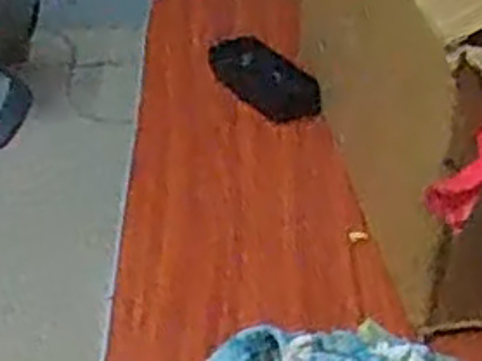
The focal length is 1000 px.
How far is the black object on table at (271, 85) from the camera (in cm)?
85.6
